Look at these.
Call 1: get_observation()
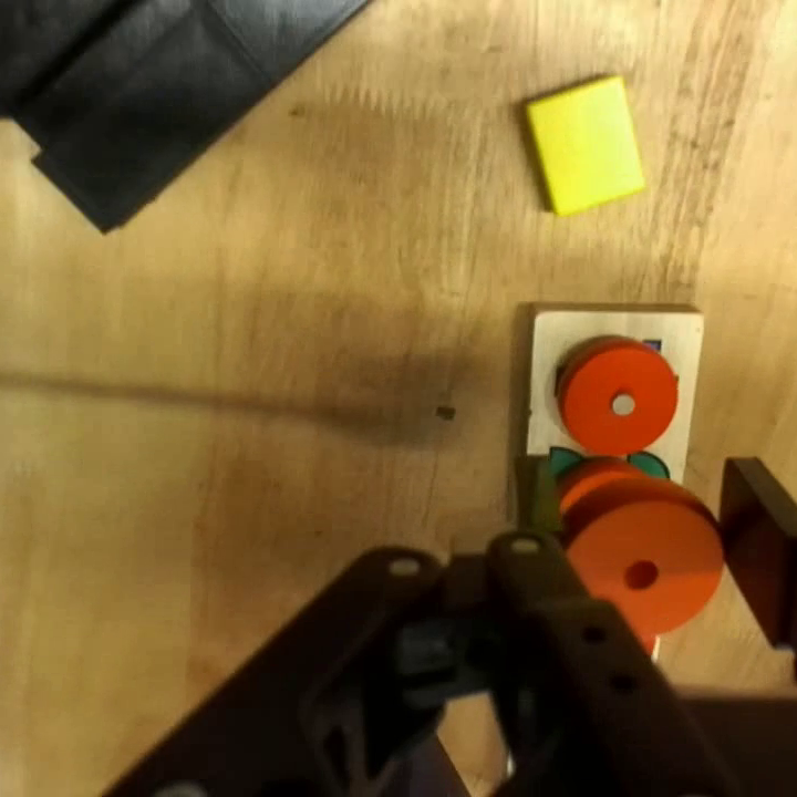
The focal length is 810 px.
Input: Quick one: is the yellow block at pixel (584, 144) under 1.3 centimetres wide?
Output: no
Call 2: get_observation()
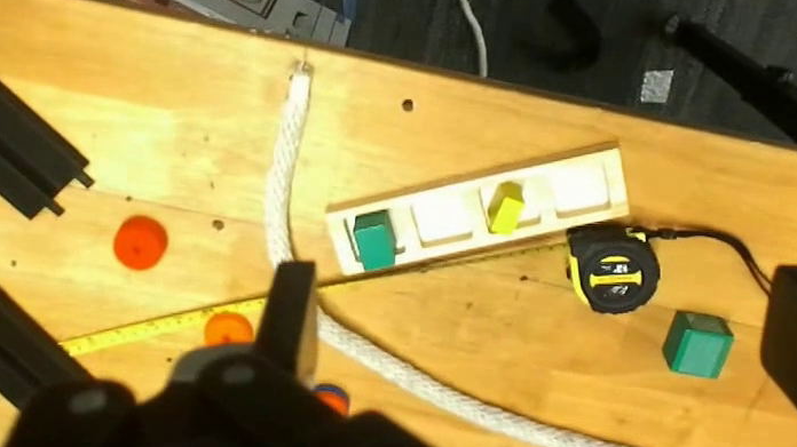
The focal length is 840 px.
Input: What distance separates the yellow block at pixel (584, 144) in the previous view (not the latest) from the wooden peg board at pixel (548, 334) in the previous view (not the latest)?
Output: 5.5 centimetres
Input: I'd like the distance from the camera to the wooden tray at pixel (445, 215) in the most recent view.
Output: 61.5 centimetres
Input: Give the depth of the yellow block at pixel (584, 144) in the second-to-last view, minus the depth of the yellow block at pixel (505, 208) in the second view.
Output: -36.6 centimetres
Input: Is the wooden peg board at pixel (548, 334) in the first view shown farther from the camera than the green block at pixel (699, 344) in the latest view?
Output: no
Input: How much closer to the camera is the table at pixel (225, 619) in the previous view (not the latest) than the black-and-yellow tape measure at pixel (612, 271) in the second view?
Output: 30.0 centimetres
